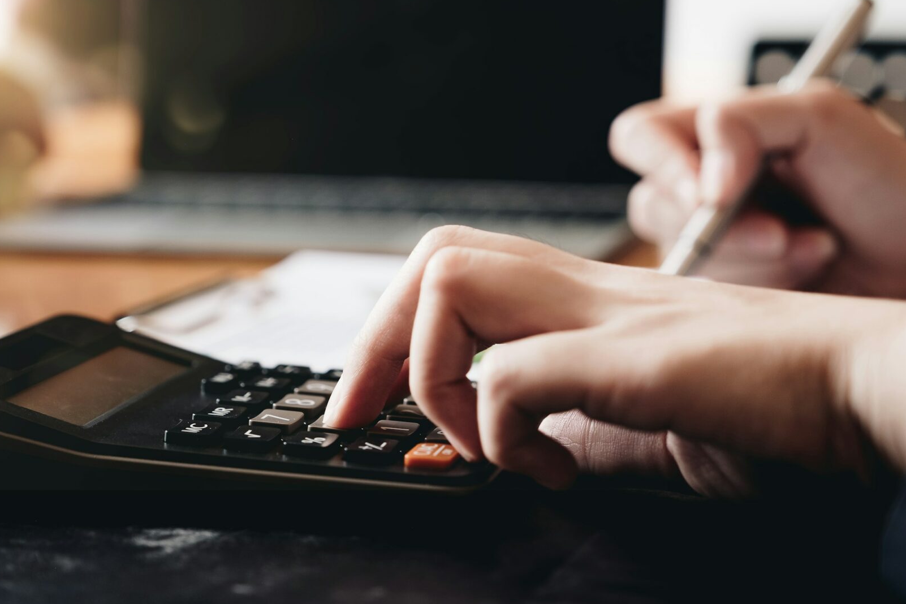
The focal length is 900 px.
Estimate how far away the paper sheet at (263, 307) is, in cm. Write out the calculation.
Endpoints: (117, 323), (404, 258)
True size ≈ 18.6 cm
Size in the image = sqrt((404 - 117)^2 + (323 - 258)^2) = 294 px
Distance = focal length * true size / size in the image = 900 * 18.6 / 294 = 56.9 cm
